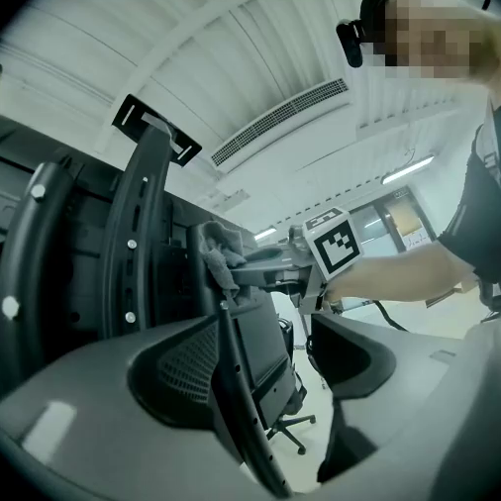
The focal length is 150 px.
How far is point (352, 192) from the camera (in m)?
3.08
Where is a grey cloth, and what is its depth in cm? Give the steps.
Position in the image: (222, 245)
Opposite edges: (207, 265), (245, 258)
Size in the image = sqrt((245 - 207)^2 + (265 - 258)^2) = 39 px
Real size ≈ 5.6 cm
Distance from the camera = focal length * real size / size in the image = 150 * 5.6 / 39 = 21.5 cm
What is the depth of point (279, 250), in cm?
23.7
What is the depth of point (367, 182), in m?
2.90
